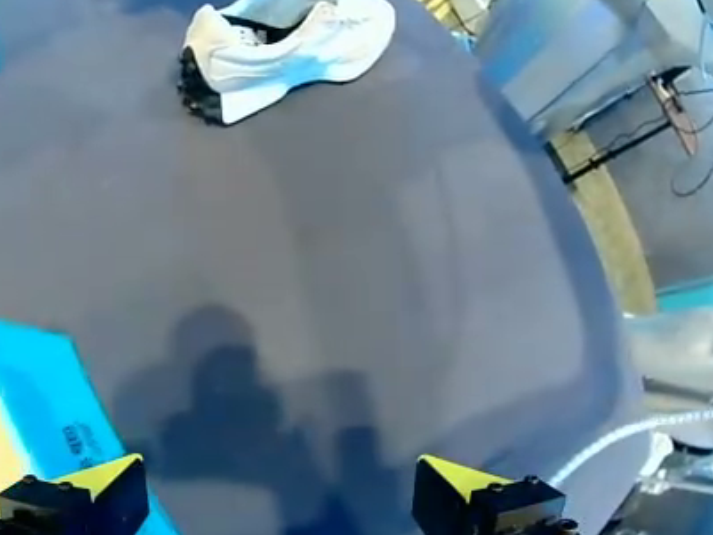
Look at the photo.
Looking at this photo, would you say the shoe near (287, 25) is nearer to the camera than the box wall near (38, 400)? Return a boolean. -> false
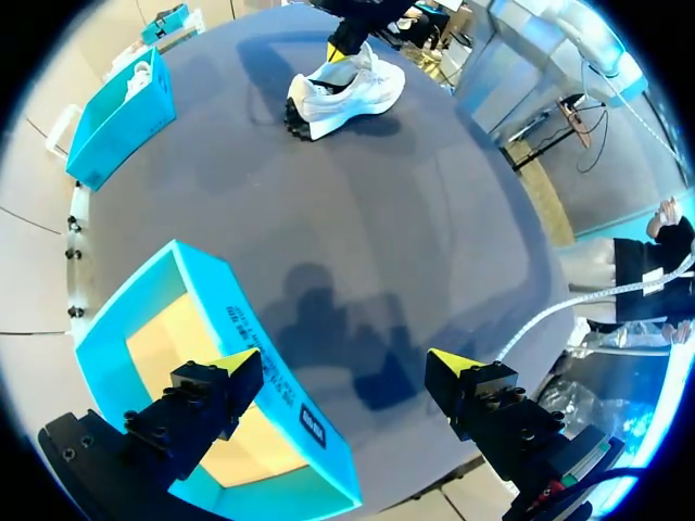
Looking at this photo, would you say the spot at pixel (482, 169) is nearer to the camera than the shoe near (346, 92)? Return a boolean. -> false
